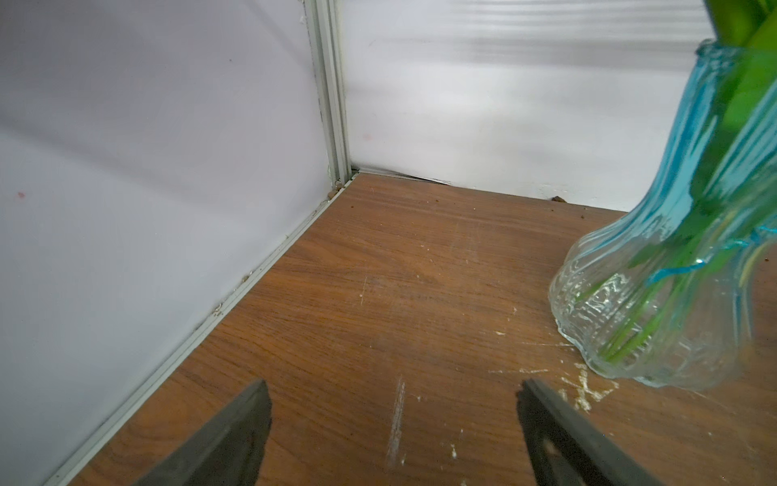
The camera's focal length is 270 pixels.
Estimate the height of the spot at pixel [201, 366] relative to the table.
0.0 centimetres.
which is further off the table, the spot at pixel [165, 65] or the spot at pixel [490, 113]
The spot at pixel [165, 65].
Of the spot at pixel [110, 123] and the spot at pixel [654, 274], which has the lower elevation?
The spot at pixel [654, 274].
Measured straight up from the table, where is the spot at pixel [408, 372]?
0.0 centimetres.
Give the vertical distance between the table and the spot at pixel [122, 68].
18.2 centimetres.
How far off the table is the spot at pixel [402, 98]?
11.0 centimetres.
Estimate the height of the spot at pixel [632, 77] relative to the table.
14.6 centimetres.
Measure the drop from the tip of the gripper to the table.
11.2 centimetres.
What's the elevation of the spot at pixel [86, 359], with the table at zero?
1.7 centimetres.
